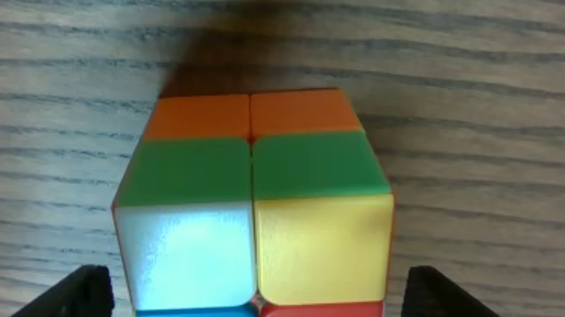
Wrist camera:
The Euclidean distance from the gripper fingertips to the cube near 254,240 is 17 millimetres.
